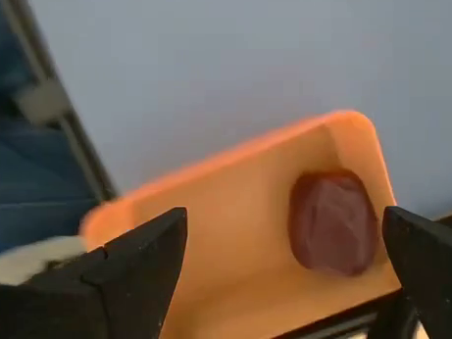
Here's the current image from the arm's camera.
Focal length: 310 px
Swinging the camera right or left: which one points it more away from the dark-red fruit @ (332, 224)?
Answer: left
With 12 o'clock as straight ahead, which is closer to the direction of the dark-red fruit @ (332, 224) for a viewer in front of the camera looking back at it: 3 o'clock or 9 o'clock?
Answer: 9 o'clock
